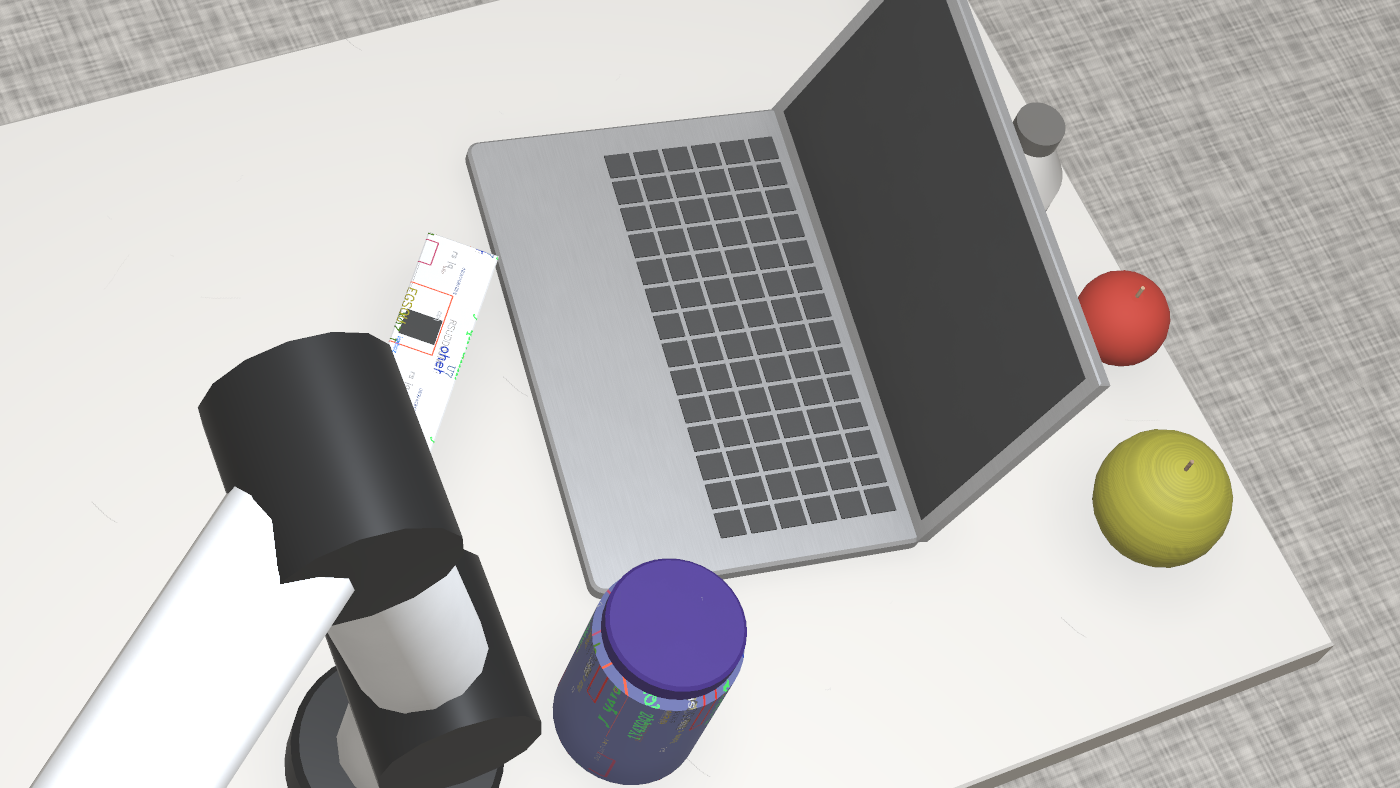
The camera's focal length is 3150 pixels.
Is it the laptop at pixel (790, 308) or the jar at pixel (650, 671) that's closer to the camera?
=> The jar.
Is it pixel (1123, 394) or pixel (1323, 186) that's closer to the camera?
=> Pixel (1123, 394).
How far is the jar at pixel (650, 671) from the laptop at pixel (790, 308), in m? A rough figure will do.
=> 0.3 m.
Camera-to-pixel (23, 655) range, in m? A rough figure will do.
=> 1.7 m.
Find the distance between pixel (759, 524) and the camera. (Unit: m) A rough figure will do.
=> 1.8 m.
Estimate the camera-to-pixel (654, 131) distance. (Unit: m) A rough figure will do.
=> 1.9 m.
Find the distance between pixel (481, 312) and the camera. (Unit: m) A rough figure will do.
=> 1.9 m.
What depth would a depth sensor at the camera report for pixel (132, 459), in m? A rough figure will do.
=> 1.8 m.
